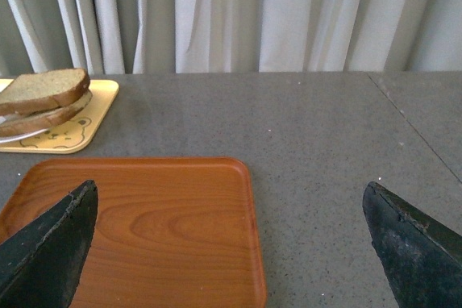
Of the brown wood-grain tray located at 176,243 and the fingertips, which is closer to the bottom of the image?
the brown wood-grain tray located at 176,243
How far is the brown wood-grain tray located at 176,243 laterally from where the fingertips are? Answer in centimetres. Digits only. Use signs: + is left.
4.0
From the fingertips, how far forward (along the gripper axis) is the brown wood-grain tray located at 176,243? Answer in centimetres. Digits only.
16.1
